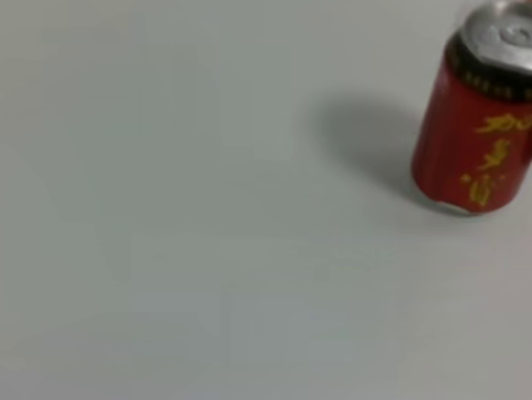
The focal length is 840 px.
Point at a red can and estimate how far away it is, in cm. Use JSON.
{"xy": [492, 110], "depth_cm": 42.6}
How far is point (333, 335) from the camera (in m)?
0.441
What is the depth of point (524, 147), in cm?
44.9
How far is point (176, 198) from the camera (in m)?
0.495
